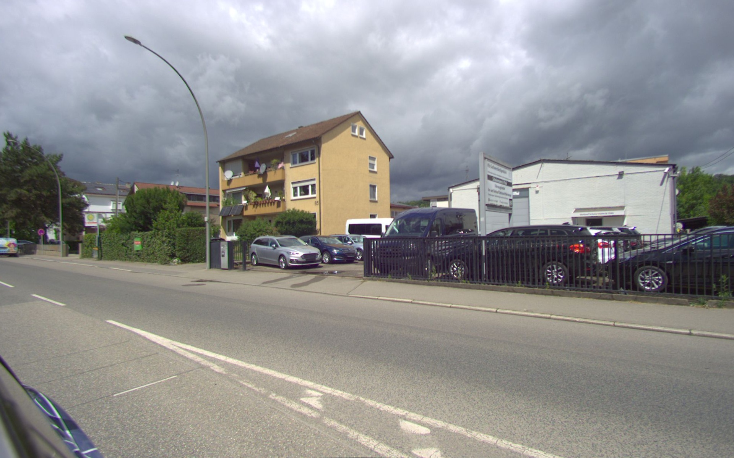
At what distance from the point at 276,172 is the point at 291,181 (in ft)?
5.63

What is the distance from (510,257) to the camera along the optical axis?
32.8 feet

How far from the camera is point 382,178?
3717cm

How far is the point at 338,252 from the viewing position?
19195 mm

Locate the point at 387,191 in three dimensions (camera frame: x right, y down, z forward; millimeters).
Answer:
(2581, -3444, 37737)

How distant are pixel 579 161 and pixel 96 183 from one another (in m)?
85.9

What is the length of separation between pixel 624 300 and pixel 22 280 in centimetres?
1962

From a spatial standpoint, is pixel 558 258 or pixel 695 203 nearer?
pixel 558 258

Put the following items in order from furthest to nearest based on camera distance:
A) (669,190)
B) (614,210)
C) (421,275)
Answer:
(614,210), (669,190), (421,275)

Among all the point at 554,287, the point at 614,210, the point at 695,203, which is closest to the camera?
the point at 554,287

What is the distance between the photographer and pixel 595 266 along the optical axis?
8622 mm

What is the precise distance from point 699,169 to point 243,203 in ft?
242

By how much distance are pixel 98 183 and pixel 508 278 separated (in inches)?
3524

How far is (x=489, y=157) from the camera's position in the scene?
36.5 ft

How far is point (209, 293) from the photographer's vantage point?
1080 centimetres

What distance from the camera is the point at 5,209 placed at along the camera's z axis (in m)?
39.5

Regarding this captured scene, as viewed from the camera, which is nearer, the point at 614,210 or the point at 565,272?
the point at 565,272

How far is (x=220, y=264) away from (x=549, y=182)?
2345 centimetres

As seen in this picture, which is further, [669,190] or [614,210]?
[614,210]

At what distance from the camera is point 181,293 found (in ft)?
34.8

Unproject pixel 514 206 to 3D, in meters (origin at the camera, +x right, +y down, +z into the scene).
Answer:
(5.13, -0.70, 12.77)

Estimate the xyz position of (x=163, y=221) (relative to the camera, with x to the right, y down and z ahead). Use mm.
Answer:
(-11245, -370, 21736)

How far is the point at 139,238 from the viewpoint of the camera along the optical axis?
79.3 ft
